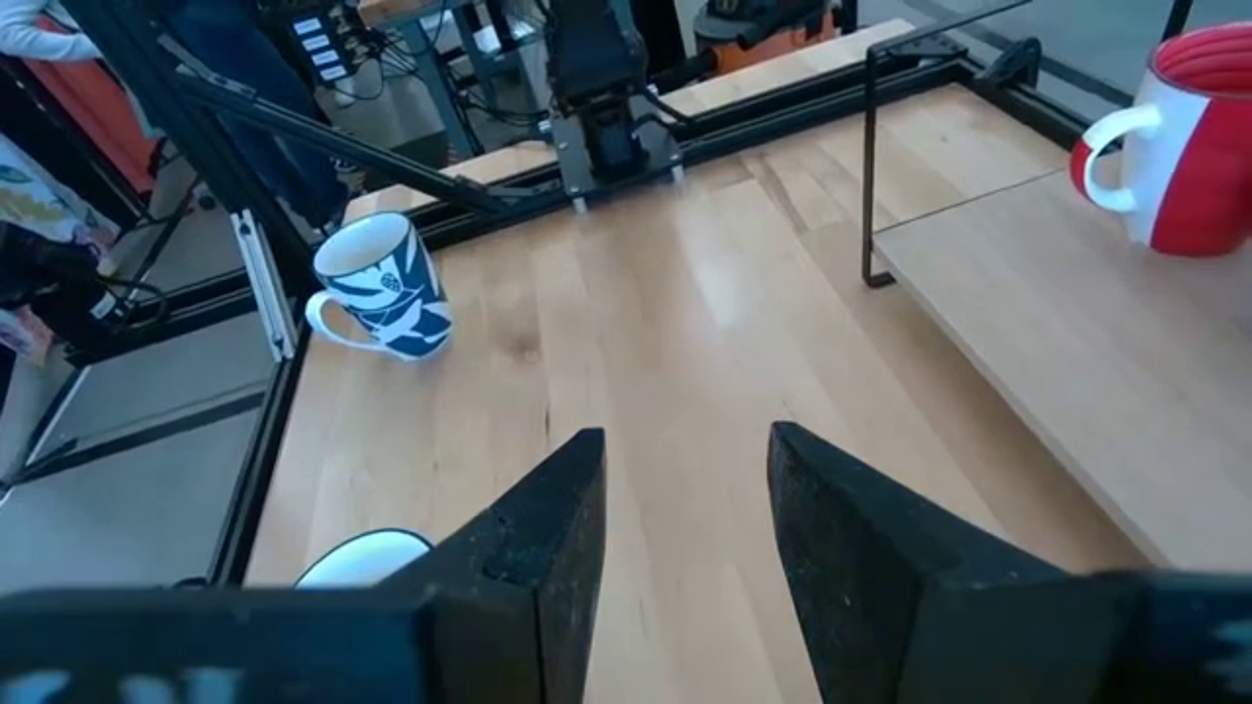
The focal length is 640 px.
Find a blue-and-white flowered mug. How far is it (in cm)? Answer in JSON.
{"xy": [372, 263], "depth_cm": 48.3}
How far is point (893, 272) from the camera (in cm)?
43.5
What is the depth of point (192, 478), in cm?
179.4
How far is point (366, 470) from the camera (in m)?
0.48
